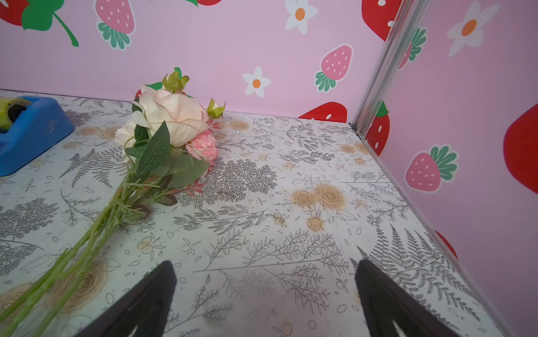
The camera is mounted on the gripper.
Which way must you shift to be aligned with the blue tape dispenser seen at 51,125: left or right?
Left, no doubt.

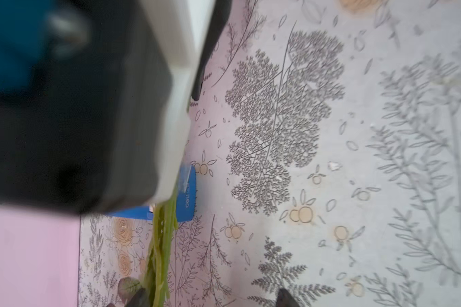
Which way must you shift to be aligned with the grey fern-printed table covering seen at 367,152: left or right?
Right, no doubt.

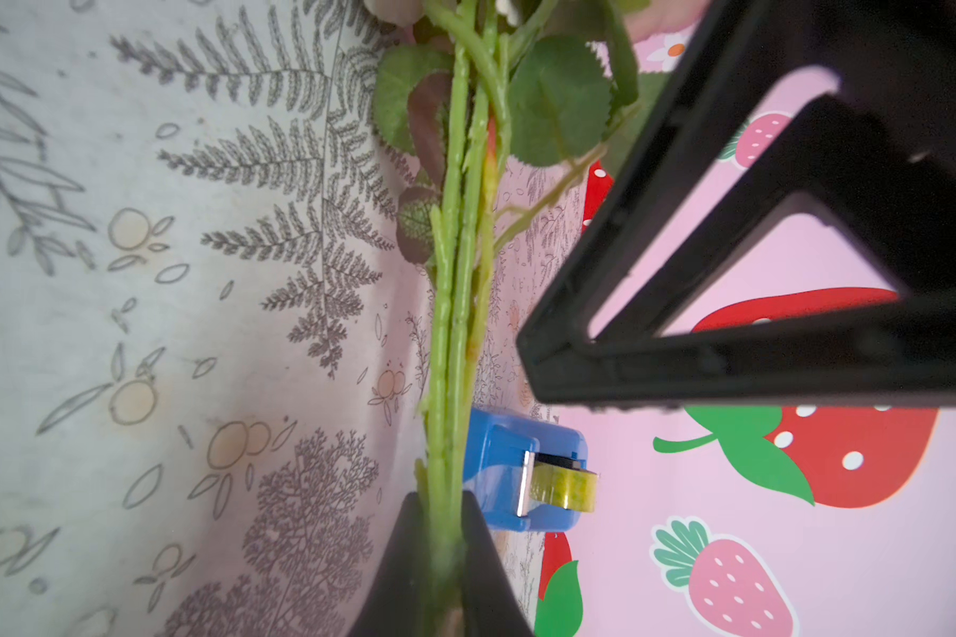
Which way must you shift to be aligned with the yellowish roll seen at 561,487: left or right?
Right, no doubt.

